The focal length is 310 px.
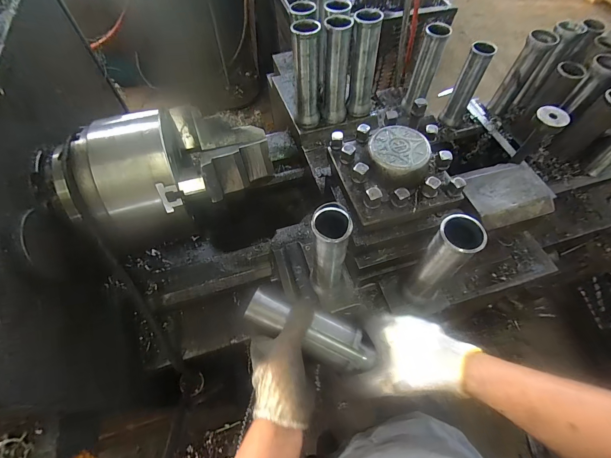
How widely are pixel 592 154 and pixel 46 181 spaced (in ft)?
3.29

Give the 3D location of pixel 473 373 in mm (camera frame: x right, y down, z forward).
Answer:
(168, 144, 306)

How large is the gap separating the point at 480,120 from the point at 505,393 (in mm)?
688

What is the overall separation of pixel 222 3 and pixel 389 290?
7.180 feet

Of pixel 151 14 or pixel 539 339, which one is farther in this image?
pixel 151 14

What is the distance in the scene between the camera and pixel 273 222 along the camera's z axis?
770mm

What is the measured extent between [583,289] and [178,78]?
263.6 centimetres

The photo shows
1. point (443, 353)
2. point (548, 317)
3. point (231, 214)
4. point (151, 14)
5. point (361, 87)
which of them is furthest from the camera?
point (151, 14)

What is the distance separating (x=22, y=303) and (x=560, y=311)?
169.4 centimetres

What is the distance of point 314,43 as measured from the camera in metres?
0.53

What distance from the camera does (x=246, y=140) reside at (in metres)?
0.50

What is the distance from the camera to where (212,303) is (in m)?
0.62

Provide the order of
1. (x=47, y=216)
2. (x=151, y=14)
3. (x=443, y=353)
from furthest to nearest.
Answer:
(x=151, y=14) > (x=47, y=216) > (x=443, y=353)

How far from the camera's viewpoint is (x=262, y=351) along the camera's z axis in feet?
1.19

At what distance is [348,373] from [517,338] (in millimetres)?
1331

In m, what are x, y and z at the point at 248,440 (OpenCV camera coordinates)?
(-0.058, 0.215, 0.311)

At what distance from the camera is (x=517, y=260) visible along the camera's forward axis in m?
0.56

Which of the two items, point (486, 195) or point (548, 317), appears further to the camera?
point (548, 317)

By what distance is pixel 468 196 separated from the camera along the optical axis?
0.51m

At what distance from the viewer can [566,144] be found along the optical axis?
0.67 m

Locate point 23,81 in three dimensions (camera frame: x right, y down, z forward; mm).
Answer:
(-421, -219, 454)

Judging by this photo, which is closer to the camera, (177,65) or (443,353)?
(443,353)

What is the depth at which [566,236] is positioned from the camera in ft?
2.34
